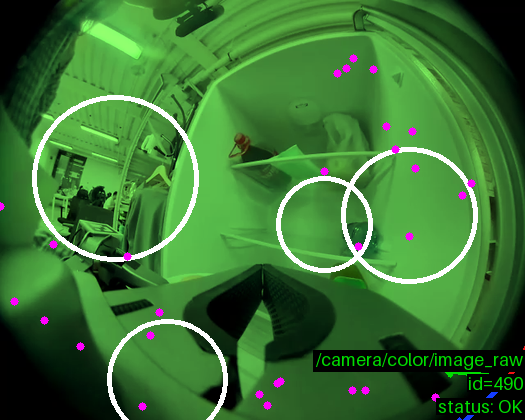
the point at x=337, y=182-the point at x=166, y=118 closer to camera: the point at x=337, y=182
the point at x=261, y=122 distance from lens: 0.402 m
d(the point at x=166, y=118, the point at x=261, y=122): 1.129 m
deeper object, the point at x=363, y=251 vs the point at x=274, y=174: the point at x=274, y=174
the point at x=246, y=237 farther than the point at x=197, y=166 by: 0.181 m
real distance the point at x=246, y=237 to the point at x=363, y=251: 0.362 m
